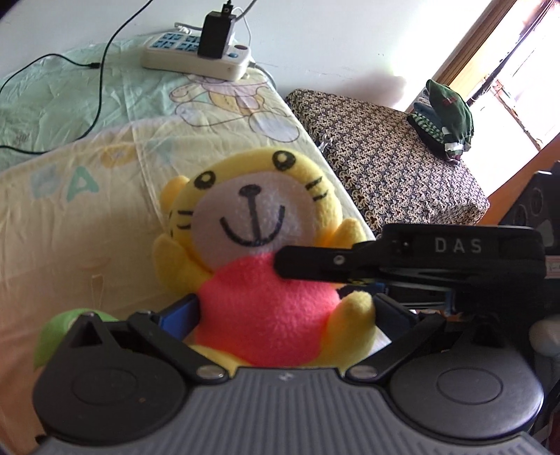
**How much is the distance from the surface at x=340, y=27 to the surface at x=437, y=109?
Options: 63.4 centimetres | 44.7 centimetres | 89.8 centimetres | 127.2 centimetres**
44.7 centimetres

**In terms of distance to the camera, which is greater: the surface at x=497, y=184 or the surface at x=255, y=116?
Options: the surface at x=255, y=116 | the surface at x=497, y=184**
the surface at x=497, y=184

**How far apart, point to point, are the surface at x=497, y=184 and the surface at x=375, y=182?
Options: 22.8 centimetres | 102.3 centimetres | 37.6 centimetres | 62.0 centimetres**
102.3 centimetres

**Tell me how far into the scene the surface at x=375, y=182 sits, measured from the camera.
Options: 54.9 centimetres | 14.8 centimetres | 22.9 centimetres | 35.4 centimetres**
54.9 centimetres

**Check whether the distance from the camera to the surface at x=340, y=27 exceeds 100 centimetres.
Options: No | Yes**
No

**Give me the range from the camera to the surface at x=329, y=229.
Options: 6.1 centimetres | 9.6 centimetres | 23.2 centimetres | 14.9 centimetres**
14.9 centimetres

